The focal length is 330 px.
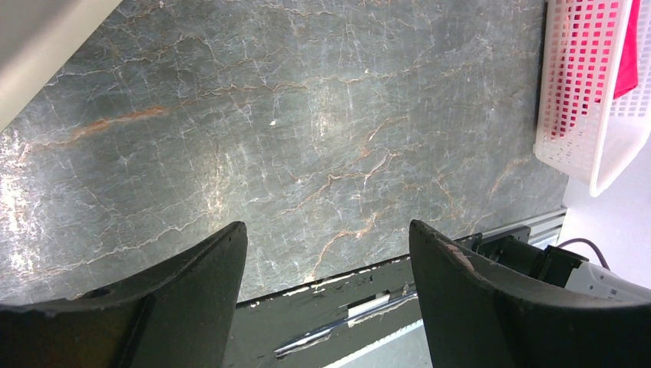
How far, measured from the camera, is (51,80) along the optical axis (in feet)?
0.593

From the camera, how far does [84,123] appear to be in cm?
19.5

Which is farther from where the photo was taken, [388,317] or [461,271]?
[388,317]

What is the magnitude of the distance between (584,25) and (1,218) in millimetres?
611

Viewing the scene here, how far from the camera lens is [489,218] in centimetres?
54.0

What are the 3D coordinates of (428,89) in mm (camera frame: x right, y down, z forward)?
(109, -106, 367)

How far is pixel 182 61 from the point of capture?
0.710 ft

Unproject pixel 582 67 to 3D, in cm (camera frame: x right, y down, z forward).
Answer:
(34.4, -16.1, 44.9)

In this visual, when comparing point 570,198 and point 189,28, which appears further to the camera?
point 570,198

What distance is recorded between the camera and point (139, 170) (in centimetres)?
21.9

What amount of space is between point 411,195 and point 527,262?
0.924ft

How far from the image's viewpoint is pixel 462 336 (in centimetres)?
8.9

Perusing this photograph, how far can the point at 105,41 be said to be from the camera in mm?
190

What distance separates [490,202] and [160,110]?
0.487 meters

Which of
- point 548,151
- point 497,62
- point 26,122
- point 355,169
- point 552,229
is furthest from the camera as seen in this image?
point 552,229

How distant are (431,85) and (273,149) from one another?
0.203 metres

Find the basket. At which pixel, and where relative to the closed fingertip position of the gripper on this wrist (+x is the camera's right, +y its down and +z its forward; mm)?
(583, 115), offset (361, -117, 316)

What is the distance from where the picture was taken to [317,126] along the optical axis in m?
0.293
